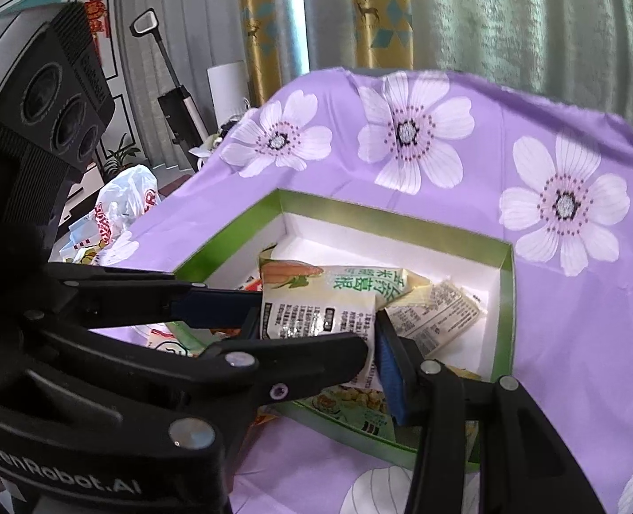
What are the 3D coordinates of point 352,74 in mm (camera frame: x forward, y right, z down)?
(392, 62, -316)

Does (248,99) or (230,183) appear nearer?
(230,183)

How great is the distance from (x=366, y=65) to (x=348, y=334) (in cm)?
94.2

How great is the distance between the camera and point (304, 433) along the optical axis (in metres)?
0.18

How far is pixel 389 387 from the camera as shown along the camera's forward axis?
75 millimetres

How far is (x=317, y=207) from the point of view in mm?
303

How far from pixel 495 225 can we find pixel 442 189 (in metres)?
0.12

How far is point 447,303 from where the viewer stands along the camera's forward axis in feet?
0.76

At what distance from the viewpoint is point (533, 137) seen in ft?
0.95

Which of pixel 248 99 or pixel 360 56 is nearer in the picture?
pixel 360 56

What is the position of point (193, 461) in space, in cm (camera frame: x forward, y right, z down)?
(2.7, -1.7, 2.8)

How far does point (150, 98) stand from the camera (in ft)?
4.92

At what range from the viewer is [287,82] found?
2.924ft

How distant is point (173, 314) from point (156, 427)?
8.6 cm

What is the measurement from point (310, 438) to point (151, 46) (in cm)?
214.6

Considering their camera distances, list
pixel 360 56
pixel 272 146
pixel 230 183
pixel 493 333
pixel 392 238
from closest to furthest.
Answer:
pixel 493 333 → pixel 392 238 → pixel 230 183 → pixel 272 146 → pixel 360 56

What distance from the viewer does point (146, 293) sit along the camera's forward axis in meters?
0.10
